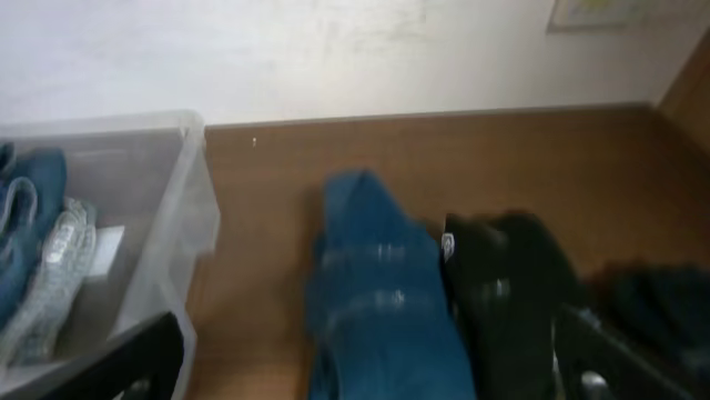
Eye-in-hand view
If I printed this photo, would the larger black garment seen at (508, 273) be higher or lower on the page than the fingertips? higher
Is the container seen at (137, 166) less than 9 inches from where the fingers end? no
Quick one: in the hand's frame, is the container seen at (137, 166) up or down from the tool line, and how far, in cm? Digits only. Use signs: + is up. -6.6
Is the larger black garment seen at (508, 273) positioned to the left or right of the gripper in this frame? right
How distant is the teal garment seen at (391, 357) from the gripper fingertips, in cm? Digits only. 17.6
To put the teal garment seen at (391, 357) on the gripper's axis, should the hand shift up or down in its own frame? down
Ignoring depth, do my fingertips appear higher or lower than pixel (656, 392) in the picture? higher
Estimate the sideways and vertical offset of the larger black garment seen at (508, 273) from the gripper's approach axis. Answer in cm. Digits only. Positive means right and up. [14.3, -12.9]
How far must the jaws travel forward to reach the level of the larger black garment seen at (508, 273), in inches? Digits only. 7.9
